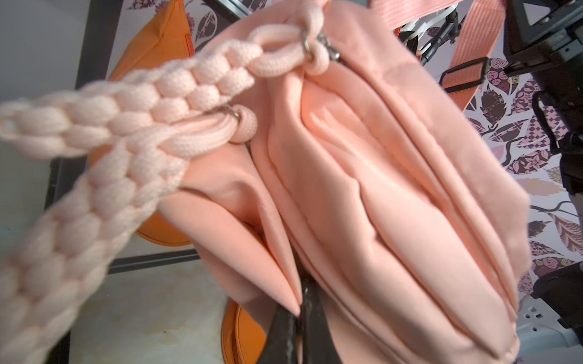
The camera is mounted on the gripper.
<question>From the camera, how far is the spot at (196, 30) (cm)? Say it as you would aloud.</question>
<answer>Fifty-three centimetres.</answer>
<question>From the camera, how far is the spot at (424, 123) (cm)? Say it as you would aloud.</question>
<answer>Seven centimetres.</answer>
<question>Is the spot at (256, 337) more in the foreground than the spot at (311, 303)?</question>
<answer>Nope.</answer>
